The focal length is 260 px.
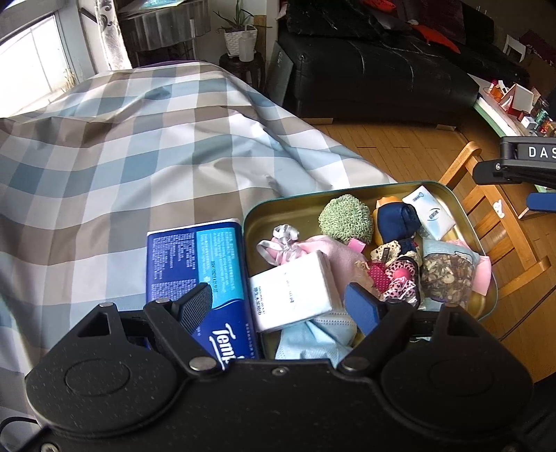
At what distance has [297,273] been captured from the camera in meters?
0.200

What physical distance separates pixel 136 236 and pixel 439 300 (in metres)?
0.349

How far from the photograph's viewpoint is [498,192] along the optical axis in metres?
0.266

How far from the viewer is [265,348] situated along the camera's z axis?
0.211m

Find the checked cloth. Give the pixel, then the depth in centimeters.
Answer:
[104, 156], 36.6 centimeters

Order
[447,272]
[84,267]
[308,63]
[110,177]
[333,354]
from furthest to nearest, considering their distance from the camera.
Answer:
[308,63] → [110,177] → [84,267] → [447,272] → [333,354]

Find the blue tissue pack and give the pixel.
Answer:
(205, 278)

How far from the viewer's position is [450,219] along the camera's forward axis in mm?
287

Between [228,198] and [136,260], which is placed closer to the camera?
[136,260]

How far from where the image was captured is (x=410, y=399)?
0.043 meters

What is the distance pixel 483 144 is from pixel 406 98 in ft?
2.208

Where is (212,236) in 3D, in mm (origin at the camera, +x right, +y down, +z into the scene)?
(-61, 9, 230)

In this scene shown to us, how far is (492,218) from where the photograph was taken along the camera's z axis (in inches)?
11.13

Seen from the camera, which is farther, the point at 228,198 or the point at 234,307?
the point at 228,198

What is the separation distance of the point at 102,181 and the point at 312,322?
14.49 inches

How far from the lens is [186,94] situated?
0.470 m

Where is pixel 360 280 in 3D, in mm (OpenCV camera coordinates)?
(69, 46, 211)

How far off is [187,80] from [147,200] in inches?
14.30

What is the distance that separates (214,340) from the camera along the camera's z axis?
181mm
